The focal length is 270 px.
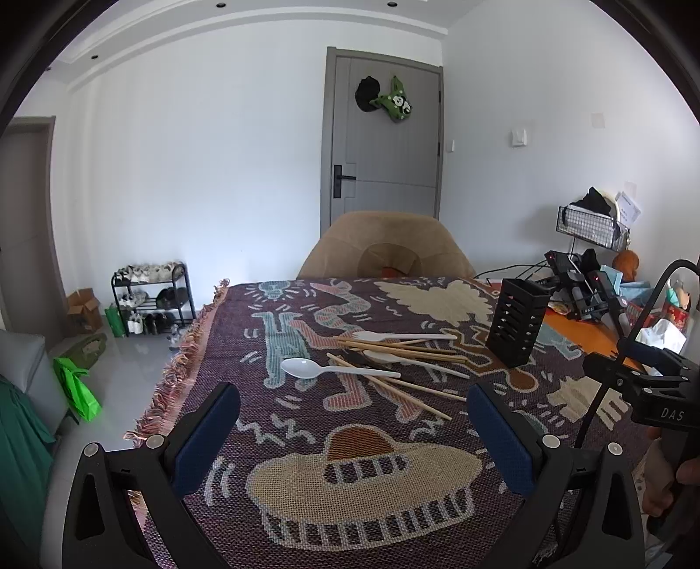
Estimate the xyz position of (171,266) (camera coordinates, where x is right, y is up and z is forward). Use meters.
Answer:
(-1.234, 0.260, 1.528)

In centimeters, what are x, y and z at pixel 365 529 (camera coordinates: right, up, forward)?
(1.1, -18.2, 16.1)

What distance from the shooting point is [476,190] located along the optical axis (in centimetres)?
138.7

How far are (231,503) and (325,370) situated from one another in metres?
0.203

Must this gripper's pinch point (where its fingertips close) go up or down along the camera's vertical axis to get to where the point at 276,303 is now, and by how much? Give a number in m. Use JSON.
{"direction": "up", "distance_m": 0.037}

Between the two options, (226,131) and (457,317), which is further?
(226,131)

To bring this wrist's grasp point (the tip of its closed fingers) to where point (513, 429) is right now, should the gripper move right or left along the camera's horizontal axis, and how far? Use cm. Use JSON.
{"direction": "right", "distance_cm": 5.4}

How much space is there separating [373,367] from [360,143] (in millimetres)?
1694

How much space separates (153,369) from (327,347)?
152.2 centimetres

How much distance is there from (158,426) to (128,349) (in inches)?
72.29

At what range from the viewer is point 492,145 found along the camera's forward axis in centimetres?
114.9

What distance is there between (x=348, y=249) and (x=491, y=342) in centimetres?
56.7

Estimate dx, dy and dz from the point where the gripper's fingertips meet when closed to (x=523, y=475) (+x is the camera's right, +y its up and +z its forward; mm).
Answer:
(53, -17, -73)

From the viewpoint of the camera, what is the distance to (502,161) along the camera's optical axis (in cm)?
110.6

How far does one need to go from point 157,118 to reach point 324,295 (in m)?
1.942

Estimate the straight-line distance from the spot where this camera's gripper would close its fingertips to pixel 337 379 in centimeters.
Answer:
21.8

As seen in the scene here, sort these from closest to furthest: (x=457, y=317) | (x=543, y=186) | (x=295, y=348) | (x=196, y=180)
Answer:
(x=295, y=348), (x=457, y=317), (x=543, y=186), (x=196, y=180)

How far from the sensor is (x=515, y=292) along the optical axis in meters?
0.347

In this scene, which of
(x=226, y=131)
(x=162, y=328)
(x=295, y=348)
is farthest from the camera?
(x=162, y=328)

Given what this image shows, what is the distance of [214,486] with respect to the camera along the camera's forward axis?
18.2cm

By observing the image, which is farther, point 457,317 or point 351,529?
point 457,317

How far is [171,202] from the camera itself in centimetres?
148.6

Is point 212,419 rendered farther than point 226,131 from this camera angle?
No

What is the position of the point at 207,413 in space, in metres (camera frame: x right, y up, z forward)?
(-0.053, -0.040, 0.083)

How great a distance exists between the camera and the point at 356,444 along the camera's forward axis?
24.6 centimetres

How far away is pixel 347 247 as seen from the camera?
85.5 cm

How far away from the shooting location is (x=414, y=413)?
0.287 m
